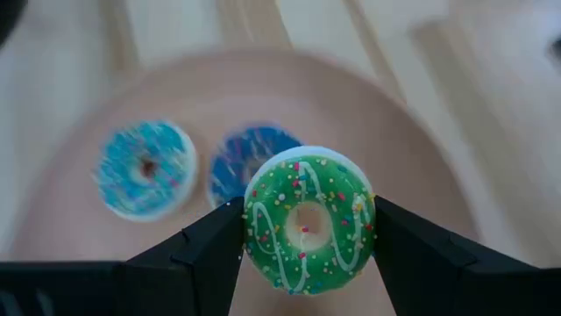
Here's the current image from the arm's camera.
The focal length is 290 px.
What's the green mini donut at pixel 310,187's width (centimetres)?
4.1 cm

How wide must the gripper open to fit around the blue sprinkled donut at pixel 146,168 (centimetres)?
4.3 cm

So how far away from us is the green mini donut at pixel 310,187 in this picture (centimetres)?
8.8 cm

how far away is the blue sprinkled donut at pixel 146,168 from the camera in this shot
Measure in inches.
4.8 in

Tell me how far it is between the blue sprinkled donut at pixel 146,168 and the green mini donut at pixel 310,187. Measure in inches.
2.9 in

